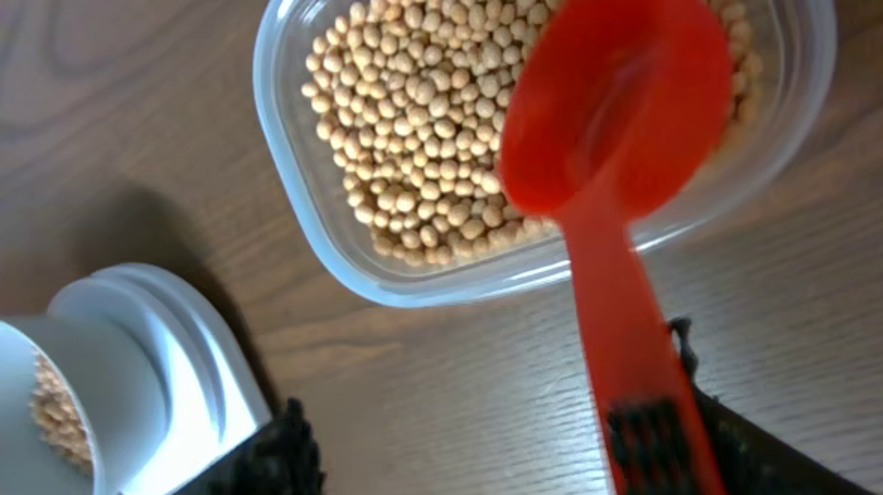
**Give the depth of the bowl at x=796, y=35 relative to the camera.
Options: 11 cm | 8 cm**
11 cm

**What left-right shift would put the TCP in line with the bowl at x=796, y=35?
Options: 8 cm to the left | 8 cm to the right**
8 cm to the right

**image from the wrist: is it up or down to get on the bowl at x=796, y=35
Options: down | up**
up

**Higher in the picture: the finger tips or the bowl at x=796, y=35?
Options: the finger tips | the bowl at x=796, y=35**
the bowl at x=796, y=35

